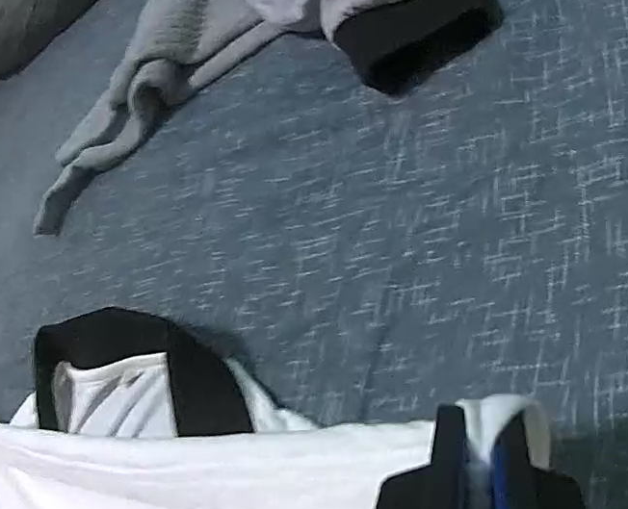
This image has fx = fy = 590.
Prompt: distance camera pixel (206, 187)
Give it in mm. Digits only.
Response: 353

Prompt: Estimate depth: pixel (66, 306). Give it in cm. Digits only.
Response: 41.0

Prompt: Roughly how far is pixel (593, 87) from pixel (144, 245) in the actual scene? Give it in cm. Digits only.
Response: 27.5

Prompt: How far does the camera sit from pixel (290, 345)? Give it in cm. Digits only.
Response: 25.8

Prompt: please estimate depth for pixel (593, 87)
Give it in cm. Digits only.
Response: 21.4

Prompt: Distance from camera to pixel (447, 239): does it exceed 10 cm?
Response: yes

